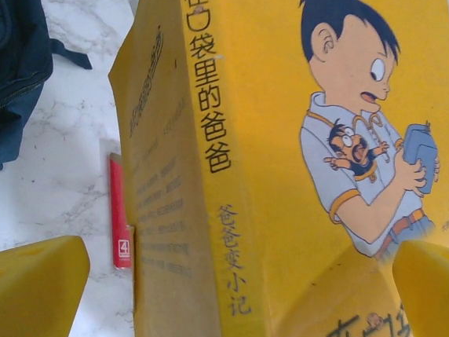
> If this image were split down the middle into two tiles, which tile would lack the part of the navy fabric backpack at 21,48, right or left?
right
> If the gripper must avoid moving toward the red booklet, should it shift left or right in the camera image?
right
